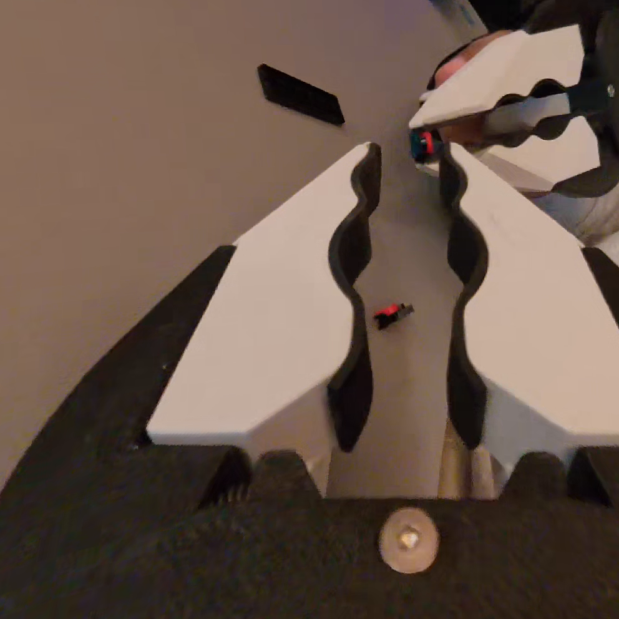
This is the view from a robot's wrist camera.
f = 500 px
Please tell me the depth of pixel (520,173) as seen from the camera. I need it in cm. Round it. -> Roughly 17 cm.
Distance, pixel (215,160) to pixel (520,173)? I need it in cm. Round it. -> Roughly 11 cm.
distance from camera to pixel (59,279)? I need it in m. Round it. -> Roughly 0.13 m.
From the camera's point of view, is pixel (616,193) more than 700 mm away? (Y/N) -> N.
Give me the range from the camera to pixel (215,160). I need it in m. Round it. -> Roughly 0.18 m.
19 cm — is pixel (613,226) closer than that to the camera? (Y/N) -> N.
